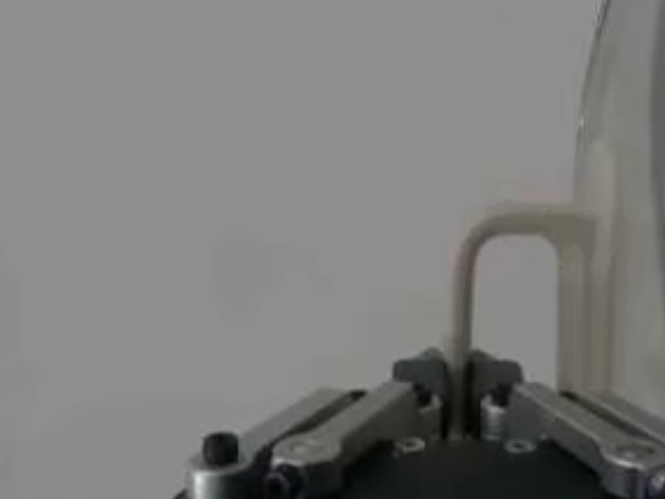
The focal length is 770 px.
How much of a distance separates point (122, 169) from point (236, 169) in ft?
0.24

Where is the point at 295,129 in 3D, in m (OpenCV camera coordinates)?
(-0.024, -0.081, 0.518)

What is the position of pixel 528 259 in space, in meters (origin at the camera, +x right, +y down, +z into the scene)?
(0.135, 0.007, 0.521)

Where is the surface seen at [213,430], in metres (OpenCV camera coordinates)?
(-0.078, 0.119, 0.535)

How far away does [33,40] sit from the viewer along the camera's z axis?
51.4 cm

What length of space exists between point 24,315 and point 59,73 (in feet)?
0.53

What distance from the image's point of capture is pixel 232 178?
52.2cm

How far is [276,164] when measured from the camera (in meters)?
0.52

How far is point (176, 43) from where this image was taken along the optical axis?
515 mm

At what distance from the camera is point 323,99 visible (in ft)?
1.70

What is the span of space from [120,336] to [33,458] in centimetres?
9.7

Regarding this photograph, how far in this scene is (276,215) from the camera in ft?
1.72

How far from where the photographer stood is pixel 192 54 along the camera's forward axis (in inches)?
20.30

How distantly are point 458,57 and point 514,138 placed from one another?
68mm

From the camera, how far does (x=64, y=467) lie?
1.763 feet

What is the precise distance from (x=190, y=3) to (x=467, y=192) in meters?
0.23

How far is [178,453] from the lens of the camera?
21.08 inches

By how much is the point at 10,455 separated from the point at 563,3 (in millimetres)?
479
